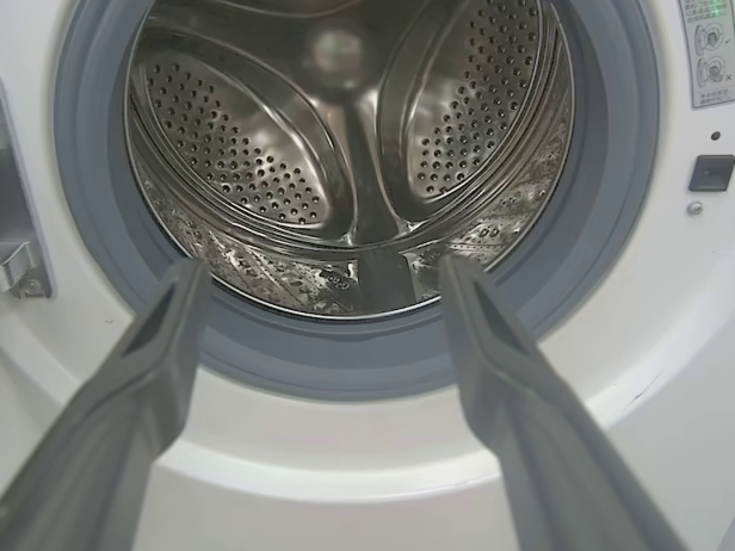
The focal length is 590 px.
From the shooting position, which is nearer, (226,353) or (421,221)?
(226,353)

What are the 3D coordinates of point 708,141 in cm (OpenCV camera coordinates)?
(19.4, -7.7, 33.9)

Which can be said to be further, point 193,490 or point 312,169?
point 312,169

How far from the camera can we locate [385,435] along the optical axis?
1.460ft

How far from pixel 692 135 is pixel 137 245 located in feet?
1.108

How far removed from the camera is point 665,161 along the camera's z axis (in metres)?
0.345

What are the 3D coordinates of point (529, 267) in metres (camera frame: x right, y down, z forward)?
(0.112, -0.006, 0.419)

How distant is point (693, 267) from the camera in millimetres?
382

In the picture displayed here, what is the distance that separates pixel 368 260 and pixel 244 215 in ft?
0.577

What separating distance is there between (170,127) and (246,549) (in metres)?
0.492

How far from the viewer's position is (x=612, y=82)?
0.317m

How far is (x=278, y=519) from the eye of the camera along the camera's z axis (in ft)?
1.502

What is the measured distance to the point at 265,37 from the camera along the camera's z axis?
0.652 meters

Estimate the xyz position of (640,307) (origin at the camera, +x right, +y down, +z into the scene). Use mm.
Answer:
(179, 21, 398)

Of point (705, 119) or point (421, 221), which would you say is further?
point (421, 221)

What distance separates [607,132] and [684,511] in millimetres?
325

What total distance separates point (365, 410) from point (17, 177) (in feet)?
0.904

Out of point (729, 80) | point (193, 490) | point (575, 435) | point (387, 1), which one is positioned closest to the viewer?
point (575, 435)

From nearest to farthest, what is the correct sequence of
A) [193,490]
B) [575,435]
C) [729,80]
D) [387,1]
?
[575,435] → [729,80] → [193,490] → [387,1]

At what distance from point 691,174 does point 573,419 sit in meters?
0.331

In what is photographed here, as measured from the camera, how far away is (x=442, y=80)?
710mm

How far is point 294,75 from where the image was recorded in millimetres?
679

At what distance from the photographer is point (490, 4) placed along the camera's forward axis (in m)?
0.668
